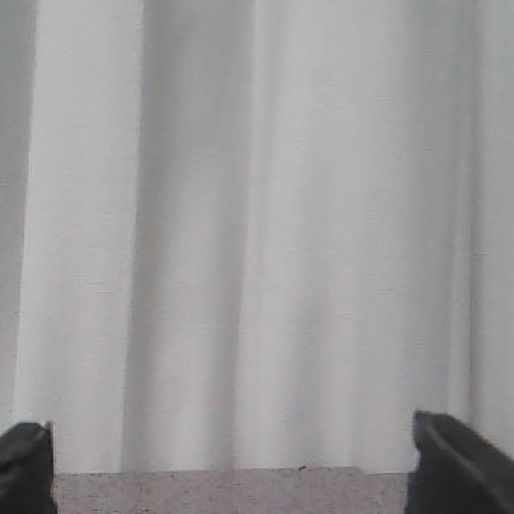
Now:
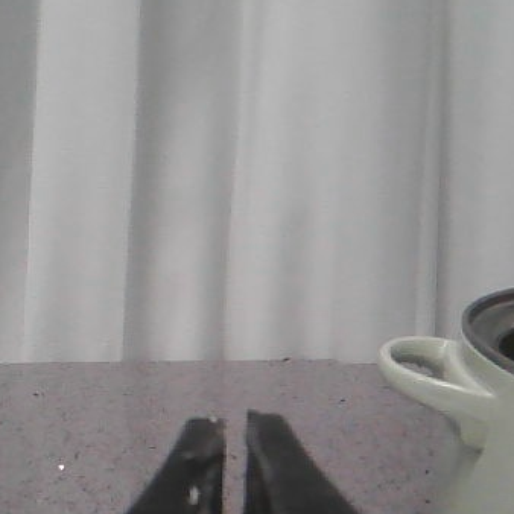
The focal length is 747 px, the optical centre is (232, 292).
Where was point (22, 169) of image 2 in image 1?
[11, 263]
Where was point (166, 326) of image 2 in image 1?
[170, 431]
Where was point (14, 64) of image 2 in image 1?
[3, 152]
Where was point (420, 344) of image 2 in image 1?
out of view
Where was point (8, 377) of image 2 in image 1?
out of view
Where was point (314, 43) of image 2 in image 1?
[331, 127]
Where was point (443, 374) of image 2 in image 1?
out of view
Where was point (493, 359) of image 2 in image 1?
out of view
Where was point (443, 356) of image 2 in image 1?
out of view
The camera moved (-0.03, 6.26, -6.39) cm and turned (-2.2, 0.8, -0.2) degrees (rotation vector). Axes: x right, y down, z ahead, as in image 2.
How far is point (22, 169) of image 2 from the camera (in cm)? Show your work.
In image 1: (11, 263)
Lens distortion: small
Corrected for the turn = (11, 263) rotated by (2.2, -0.8, 0.2) degrees = (-1, 233)
Shift in y = 233 − 169 = 64 px
Pixels from centre = 233 − 292 = -59 px
Depth = (focal length × move down − pixels from centre × move ahead) ÷ shift = (747 × 6.26 − (-59) × (-6.39)) ÷ 64 = (4676.22 − 377.01) ÷ 64 = 4299.21 ÷ 64 = 67.2 cm
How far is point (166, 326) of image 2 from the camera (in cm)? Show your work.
In image 1: (170, 431)
Lens distortion: small
Corrected for the turn = (170, 431) rotated by (2.2, -0.8, 0.2) degrees = (159, 401)
Shift in y = 401 − 326 = 75 px
Pixels from centre = 401 − 292 = 109 px
Depth = (focal length × move down − pixels from centre × move ahead) ÷ shift = (747 × 6.26 − 109 × (-6.39)) ÷ 75 = (4676.22 − (-696.51)) ÷ 75 = 5372.73 ÷ 75 = 71.6 cm
